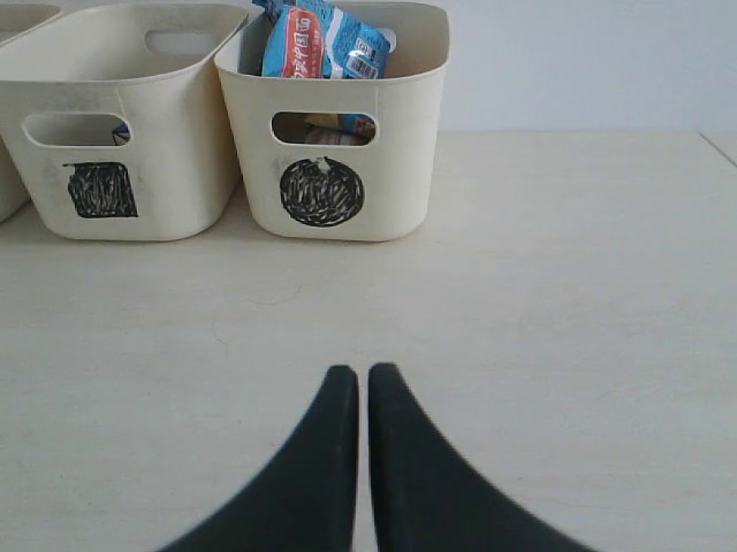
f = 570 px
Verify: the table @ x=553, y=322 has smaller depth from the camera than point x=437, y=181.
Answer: yes
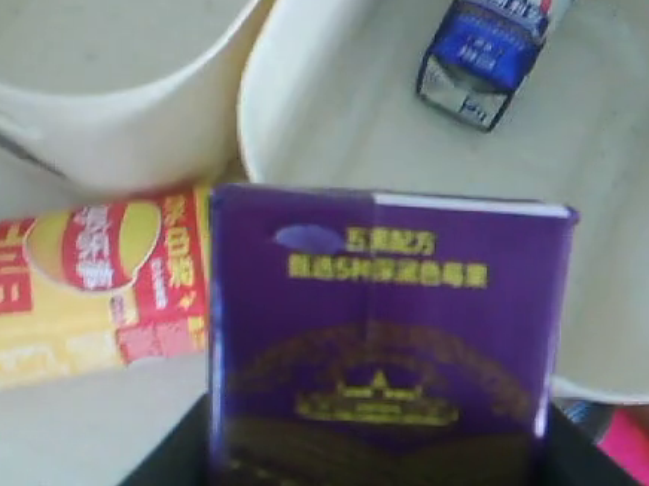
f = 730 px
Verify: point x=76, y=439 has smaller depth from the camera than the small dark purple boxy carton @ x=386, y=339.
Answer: no
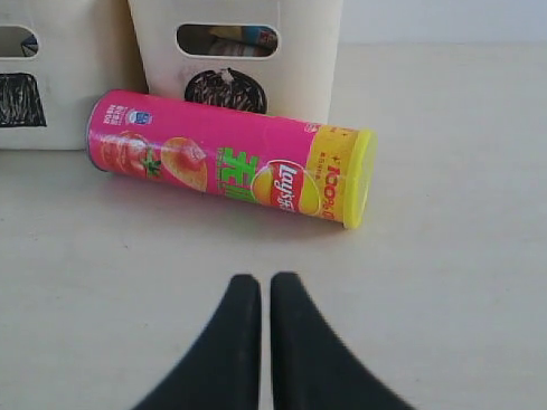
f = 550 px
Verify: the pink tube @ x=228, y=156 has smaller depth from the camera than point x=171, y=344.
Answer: no
